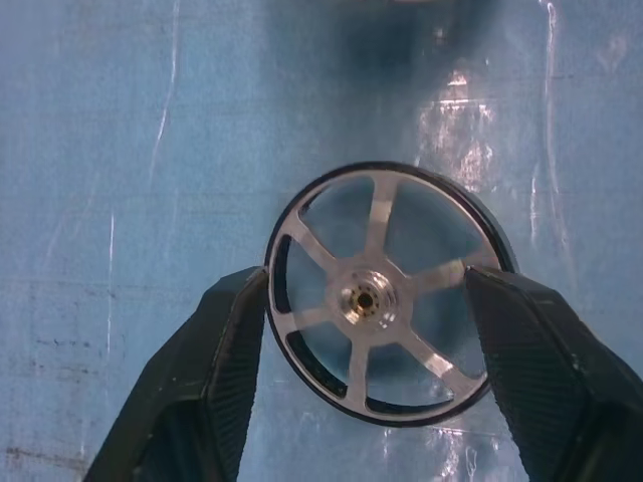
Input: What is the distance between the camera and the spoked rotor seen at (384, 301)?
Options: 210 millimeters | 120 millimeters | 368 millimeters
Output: 120 millimeters
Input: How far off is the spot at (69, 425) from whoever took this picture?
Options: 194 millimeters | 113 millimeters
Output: 194 millimeters
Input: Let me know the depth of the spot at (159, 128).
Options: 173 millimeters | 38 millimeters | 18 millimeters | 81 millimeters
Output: 173 millimeters
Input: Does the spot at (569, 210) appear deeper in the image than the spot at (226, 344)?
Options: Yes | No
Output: Yes
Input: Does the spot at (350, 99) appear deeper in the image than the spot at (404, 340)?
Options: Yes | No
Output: Yes
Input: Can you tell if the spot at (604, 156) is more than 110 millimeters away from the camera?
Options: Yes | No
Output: Yes
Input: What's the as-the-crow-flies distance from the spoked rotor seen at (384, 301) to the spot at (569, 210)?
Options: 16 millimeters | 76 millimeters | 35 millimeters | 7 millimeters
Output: 76 millimeters
